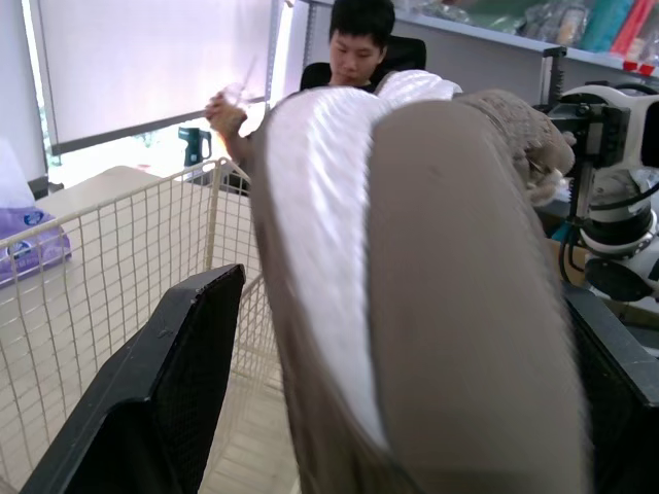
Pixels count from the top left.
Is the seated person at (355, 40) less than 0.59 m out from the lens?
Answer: no
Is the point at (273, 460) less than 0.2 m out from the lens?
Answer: no
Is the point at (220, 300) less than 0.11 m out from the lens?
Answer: yes
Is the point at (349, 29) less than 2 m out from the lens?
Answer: yes
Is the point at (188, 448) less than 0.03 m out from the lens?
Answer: no
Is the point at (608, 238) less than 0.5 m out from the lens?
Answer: yes
